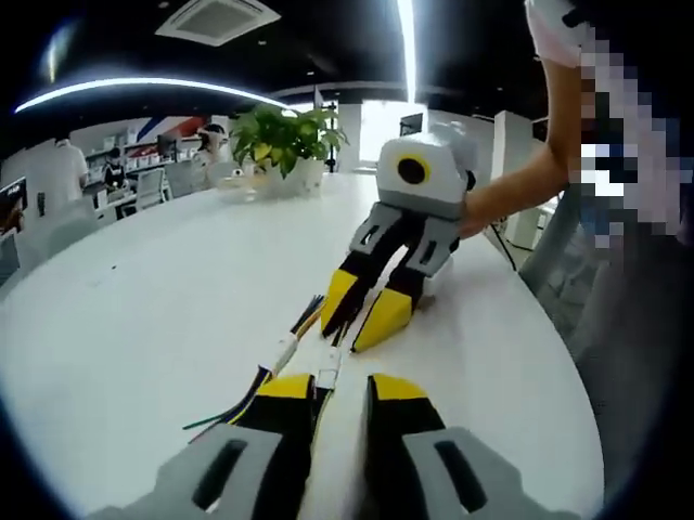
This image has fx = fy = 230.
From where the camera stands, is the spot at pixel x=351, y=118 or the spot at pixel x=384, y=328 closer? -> spot at pixel x=384, y=328
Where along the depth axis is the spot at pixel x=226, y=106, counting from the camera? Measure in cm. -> 381.3
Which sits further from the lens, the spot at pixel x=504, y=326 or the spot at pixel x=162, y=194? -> spot at pixel x=162, y=194
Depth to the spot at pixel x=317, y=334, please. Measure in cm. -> 16.7
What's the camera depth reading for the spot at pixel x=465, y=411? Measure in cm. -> 10.4
